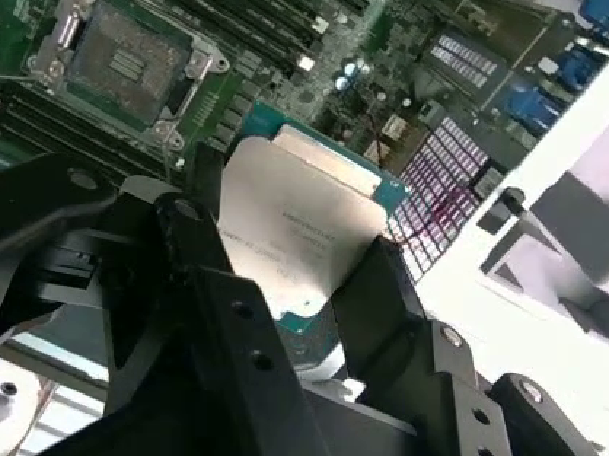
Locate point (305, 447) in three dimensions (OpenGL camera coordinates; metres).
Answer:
(0.000, -0.026, -0.067)

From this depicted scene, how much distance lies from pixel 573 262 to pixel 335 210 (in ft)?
1.140

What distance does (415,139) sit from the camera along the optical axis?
34.3 centimetres

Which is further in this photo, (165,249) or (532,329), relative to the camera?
(532,329)

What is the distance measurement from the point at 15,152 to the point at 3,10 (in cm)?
8.5

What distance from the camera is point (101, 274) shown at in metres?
0.102

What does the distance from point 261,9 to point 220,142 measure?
81 mm

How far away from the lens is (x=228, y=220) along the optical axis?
143 millimetres

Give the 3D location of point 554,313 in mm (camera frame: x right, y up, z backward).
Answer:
(192, -67, -460)

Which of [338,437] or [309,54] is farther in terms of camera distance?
[309,54]

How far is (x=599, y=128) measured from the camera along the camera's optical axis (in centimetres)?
21.3

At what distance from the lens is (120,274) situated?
0.342ft

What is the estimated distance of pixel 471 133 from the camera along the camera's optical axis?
293 millimetres

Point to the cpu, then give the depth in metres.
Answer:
(300, 241), 0.148 metres

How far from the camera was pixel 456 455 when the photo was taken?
0.082 m

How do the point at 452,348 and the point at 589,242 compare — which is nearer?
the point at 452,348

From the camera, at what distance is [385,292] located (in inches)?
5.41
